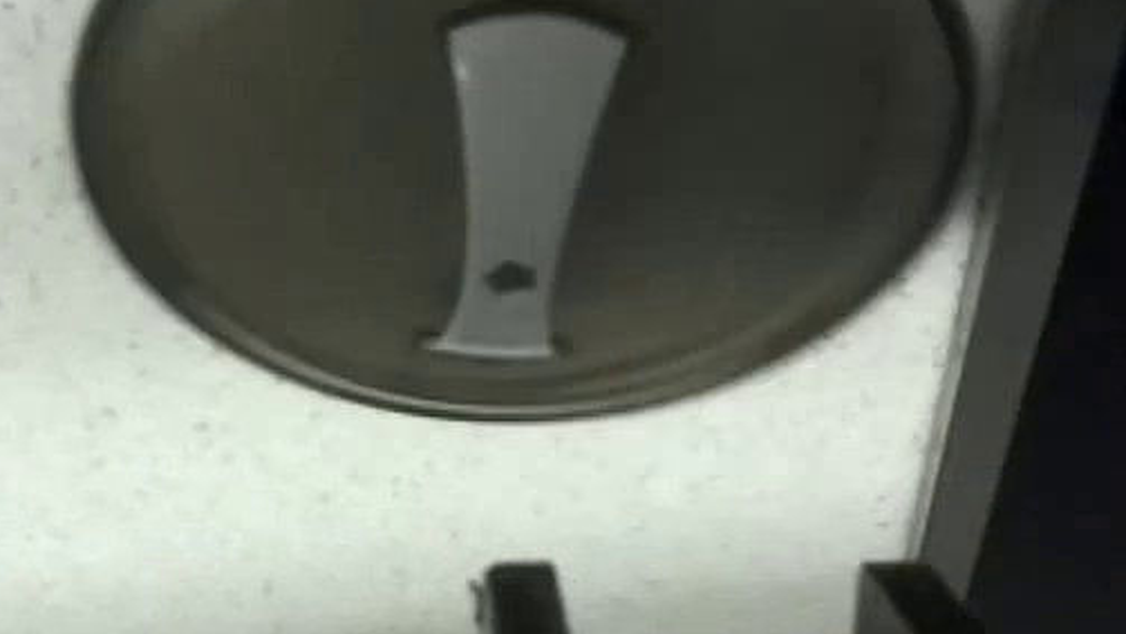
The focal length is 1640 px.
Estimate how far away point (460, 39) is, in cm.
18.9
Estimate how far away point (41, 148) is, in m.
0.219
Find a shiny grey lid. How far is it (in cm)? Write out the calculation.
Position in the image: (529, 57)
Edges: (76, 123), (970, 84)
Size in the image = √((970 − 76)² + (123 − 84)²) = 895 px
Actual size ≈ 11.2 cm
Depth = focal length × actual size / size in the image = 1640 × 11.2 / 895 = 20.5 cm
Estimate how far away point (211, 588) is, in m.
0.320
